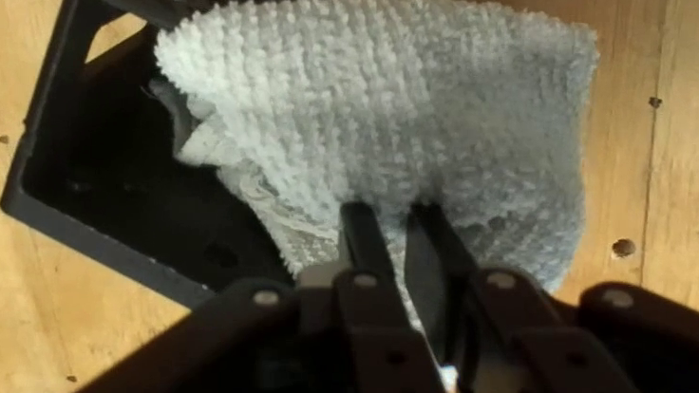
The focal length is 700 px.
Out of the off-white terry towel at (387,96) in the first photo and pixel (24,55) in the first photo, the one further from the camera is pixel (24,55) in the first photo.
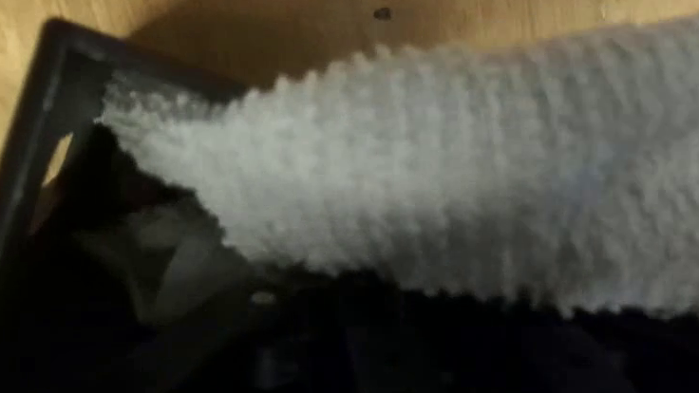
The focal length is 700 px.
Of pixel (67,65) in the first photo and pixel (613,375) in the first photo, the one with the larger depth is pixel (67,65) in the first photo.
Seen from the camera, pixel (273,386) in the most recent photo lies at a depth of 11.5 centimetres.
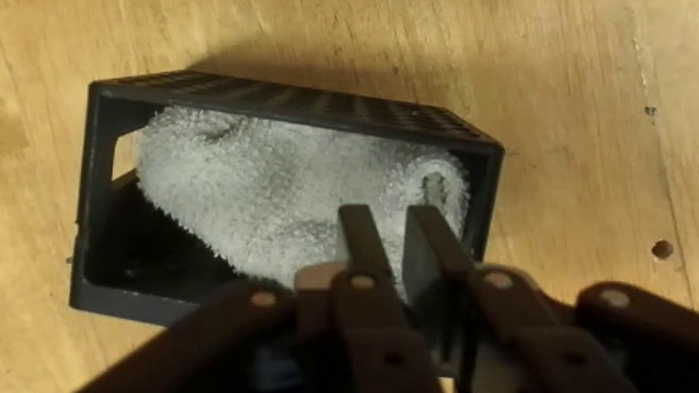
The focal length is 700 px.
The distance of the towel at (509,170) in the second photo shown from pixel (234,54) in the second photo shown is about 13.9 centimetres.
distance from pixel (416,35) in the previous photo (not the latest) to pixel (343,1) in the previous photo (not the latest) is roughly 2.9 centimetres
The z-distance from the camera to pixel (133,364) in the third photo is 9.6 centimetres.
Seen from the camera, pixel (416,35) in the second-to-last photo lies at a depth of 24.4 centimetres.
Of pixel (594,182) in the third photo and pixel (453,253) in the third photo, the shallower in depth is pixel (453,253) in the third photo.
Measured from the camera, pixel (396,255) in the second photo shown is 12.5 centimetres away.
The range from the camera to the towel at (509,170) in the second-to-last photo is 11.8 centimetres.
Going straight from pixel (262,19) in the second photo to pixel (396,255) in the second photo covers 13.3 centimetres.
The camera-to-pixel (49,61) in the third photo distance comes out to 34.5 centimetres.
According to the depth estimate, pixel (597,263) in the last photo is 36.8 centimetres from the camera.
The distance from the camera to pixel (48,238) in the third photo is 36.7 centimetres.
